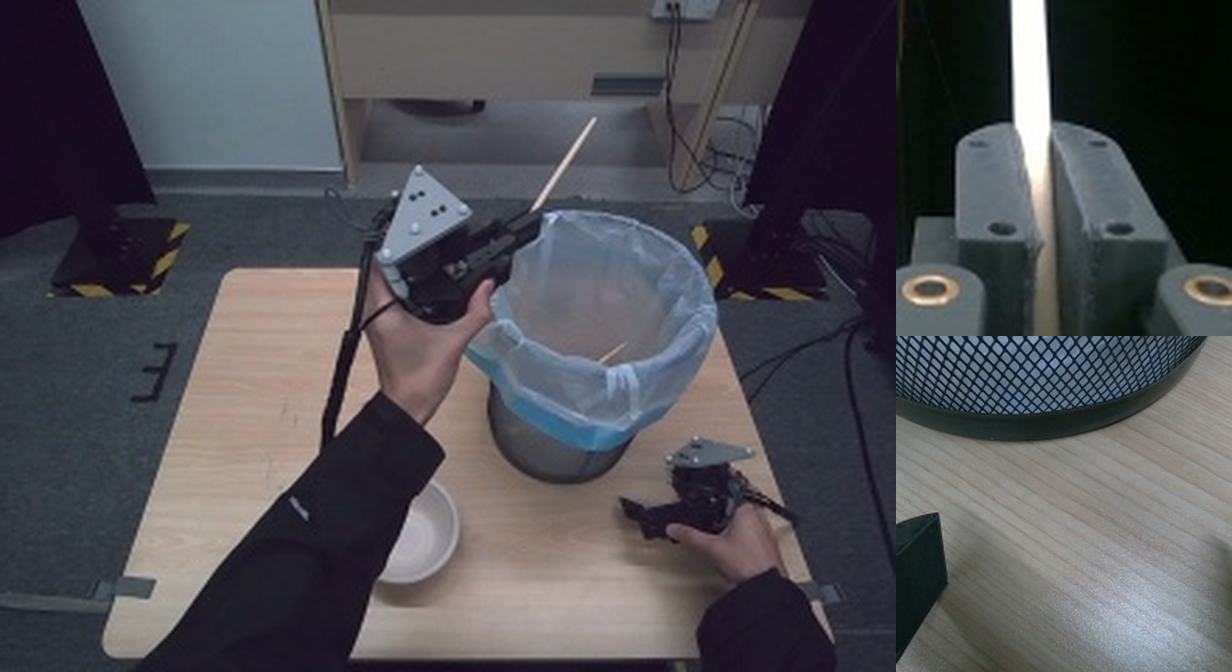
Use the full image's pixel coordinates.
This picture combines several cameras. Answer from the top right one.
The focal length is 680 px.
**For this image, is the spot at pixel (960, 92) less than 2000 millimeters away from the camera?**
Yes.

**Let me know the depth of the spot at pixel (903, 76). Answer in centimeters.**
141.6 centimeters.

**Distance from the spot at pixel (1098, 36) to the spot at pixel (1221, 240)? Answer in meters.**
0.430 meters.

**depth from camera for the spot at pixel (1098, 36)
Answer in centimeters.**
128.8 centimeters.

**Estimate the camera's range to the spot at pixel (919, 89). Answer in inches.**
57.2 inches.

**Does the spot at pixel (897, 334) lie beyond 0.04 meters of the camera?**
Yes.

